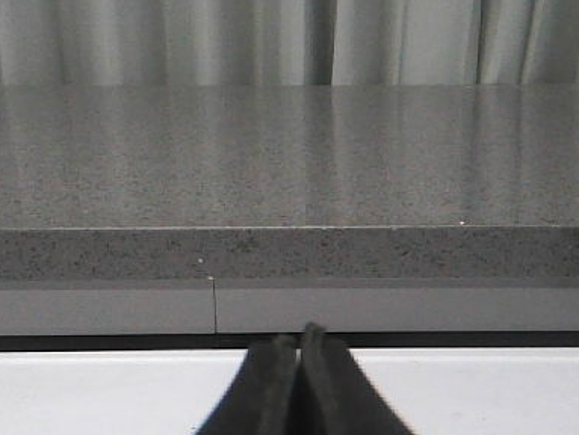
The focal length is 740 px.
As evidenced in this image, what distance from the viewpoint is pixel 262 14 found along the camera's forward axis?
3.531 ft

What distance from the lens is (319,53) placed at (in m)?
1.084

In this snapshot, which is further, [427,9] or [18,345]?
[427,9]

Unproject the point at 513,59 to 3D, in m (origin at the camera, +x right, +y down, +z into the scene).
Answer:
(0.321, -0.227, 1.066)

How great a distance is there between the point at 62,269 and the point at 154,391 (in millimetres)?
111

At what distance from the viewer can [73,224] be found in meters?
0.526

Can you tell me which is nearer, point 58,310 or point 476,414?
point 476,414

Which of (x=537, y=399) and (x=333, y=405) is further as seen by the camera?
(x=537, y=399)

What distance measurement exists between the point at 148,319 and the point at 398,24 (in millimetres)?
680

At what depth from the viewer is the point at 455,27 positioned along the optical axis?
1.045 m

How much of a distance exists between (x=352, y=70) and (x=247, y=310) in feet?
2.009

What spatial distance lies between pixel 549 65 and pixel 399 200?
2.085 feet

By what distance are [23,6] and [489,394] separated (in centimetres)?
88.0

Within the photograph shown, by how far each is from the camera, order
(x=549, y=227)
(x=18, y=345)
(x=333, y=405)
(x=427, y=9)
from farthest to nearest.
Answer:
1. (x=427, y=9)
2. (x=18, y=345)
3. (x=549, y=227)
4. (x=333, y=405)

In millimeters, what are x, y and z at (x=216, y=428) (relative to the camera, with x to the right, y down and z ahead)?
(-9, 26, 93)

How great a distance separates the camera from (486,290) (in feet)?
1.781

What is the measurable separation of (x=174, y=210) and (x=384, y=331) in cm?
18.2

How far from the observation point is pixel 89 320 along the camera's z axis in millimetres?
552

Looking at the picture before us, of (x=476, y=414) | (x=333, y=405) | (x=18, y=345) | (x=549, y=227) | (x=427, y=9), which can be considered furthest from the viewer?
(x=427, y=9)

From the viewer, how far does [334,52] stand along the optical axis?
106.2 centimetres

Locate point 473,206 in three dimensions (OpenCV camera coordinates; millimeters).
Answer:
(138, -8, 554)

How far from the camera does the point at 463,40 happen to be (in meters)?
1.050

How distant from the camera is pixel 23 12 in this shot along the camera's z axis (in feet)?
3.518
